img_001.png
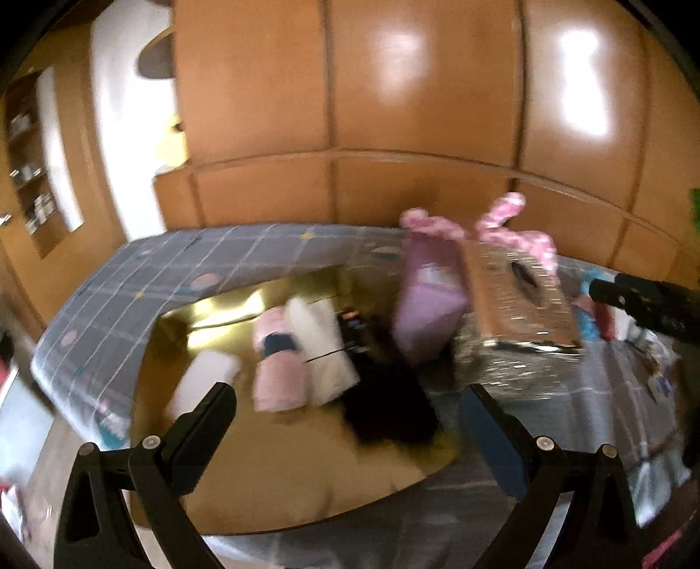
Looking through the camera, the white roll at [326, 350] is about 25.6 cm away.
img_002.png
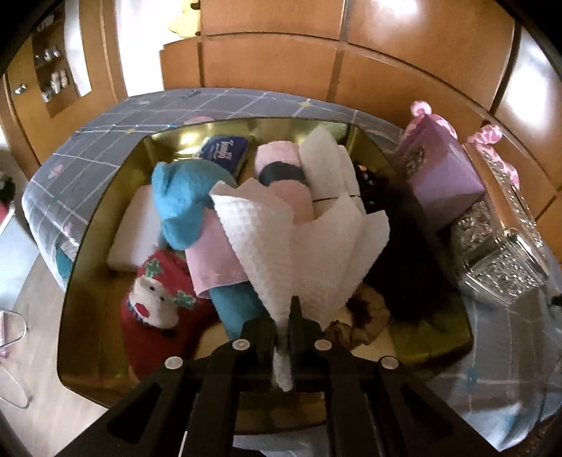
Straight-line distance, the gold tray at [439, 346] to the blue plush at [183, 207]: 22.0 cm.
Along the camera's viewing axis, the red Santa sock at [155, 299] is 11.6 cm out.
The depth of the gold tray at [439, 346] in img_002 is 12.3 cm.
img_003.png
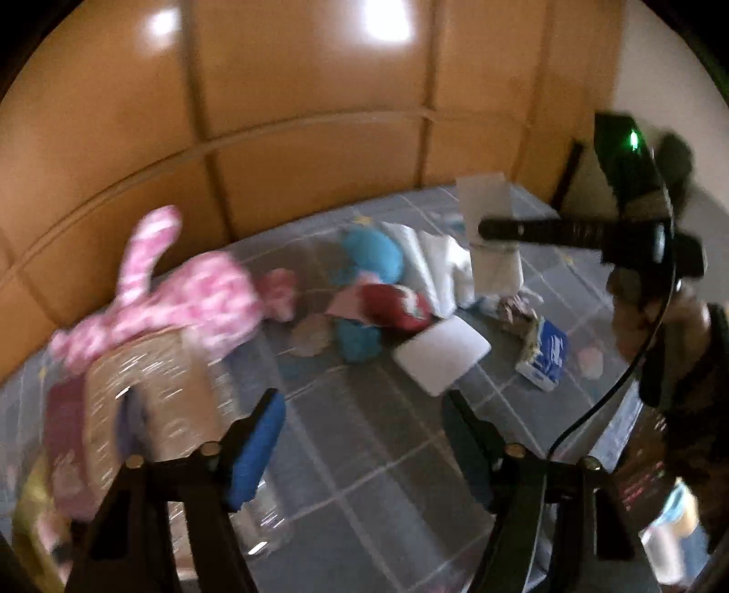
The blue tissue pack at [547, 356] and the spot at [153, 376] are 36.4 cm apart.
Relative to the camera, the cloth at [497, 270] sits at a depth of 19.8 cm.
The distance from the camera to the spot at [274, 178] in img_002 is 17.9 cm.
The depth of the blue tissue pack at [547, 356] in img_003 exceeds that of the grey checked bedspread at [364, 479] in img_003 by 4.7 cm.
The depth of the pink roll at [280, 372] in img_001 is 24.6 cm.
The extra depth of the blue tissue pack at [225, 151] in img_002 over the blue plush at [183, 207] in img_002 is 7.4 cm.
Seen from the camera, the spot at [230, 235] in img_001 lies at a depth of 57.9 cm.
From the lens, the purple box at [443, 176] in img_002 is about 14.2 cm away.
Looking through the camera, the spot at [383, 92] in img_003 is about 34.9 cm away.
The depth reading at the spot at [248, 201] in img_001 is 60.4 cm.
